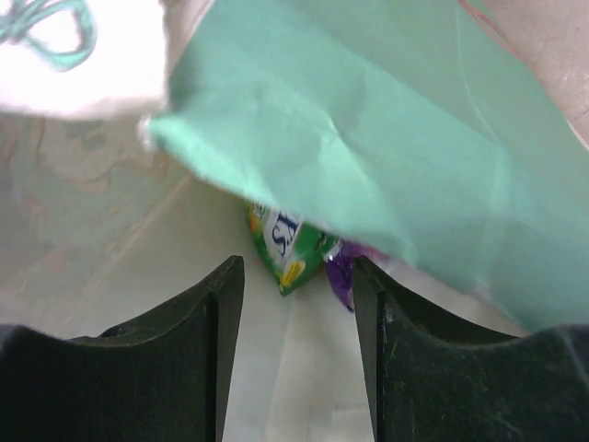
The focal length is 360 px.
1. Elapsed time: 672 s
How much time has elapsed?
The elapsed time is 672 s.
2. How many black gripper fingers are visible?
There are two black gripper fingers.
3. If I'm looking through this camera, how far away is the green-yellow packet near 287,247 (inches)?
8.1 inches
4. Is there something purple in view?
Yes, there is.
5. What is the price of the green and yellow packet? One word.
Unknown
